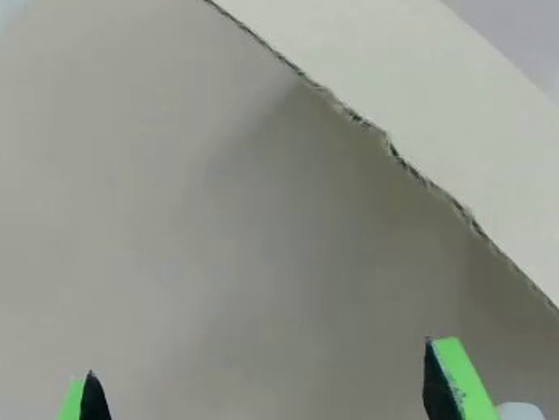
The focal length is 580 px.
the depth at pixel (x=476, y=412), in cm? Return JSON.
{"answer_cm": 11.1}

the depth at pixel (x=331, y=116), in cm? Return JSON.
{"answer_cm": 33.4}

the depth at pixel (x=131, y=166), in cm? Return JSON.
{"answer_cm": 34.9}

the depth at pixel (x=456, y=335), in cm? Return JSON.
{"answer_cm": 31.8}

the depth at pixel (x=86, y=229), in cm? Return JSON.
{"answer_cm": 35.0}

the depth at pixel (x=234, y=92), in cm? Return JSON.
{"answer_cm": 34.2}

